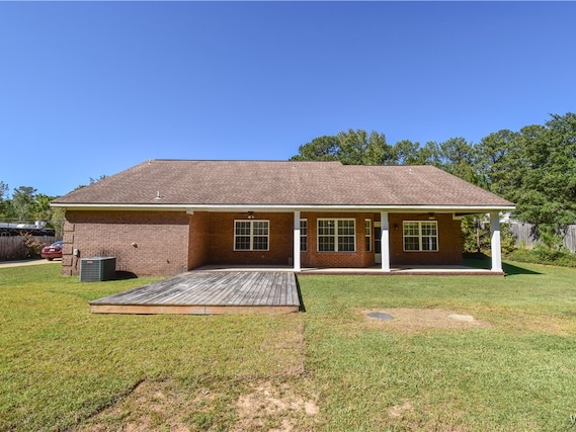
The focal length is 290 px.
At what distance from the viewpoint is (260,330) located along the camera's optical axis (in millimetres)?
5057

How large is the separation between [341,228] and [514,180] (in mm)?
31681

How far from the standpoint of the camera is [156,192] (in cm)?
1243

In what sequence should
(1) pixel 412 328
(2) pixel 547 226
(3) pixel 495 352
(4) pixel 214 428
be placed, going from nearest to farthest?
(4) pixel 214 428 < (3) pixel 495 352 < (1) pixel 412 328 < (2) pixel 547 226

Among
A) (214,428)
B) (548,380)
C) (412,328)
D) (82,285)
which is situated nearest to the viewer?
(214,428)

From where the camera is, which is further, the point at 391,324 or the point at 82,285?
the point at 82,285

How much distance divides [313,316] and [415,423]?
3.43 meters

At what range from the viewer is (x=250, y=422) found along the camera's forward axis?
2620mm

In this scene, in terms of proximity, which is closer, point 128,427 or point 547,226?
point 128,427

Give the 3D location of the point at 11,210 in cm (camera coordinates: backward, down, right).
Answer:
(-6337, -106, -5885)

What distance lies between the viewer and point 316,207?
1166 centimetres

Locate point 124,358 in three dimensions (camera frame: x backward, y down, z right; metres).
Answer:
(-3.94, 1.91, -2.19)

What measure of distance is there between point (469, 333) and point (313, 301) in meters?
3.35

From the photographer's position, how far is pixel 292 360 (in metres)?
3.86

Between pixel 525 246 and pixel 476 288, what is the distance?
16.1 metres

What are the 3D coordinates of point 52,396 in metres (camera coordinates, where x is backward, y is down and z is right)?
(-3.03, 1.84, -2.41)

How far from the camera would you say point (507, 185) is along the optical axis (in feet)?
115

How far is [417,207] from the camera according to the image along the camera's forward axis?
1162cm

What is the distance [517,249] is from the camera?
19613mm

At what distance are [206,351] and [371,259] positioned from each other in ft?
36.2

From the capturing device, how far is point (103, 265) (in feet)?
34.4

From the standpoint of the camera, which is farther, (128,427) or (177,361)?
(177,361)

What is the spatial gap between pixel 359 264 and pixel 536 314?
732cm
